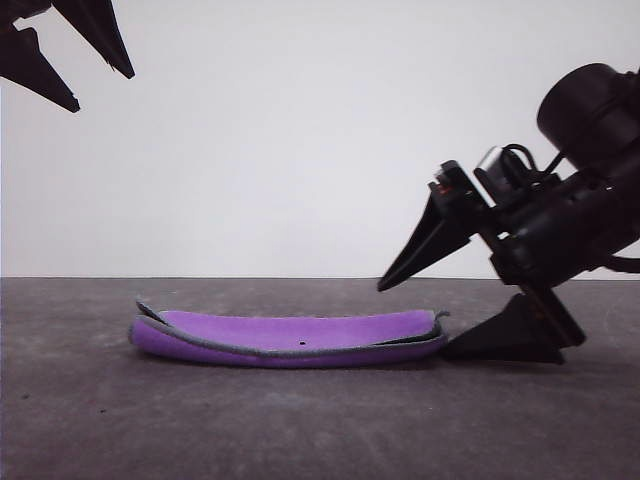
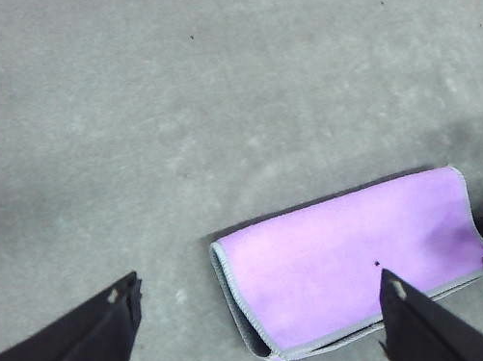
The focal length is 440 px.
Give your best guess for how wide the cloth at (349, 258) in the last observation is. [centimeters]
10.7 centimeters
